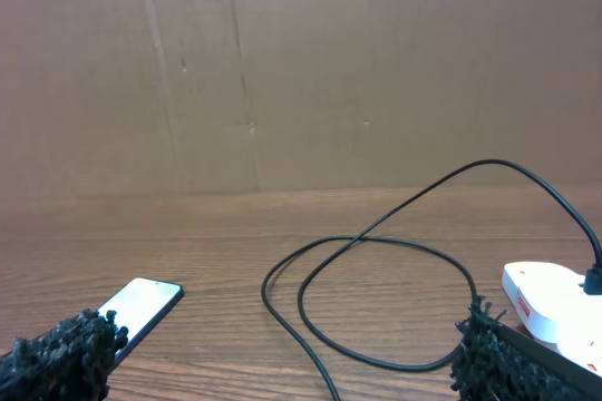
Euclidean distance to the white power strip from fingertips:
27.7 centimetres
forward distance from fingertips along the gripper's pointing direction to the phone located at <148, 296>:
25.1 centimetres
end effector lateral offset to the phone located at <148, 296>:
16.1 centimetres left
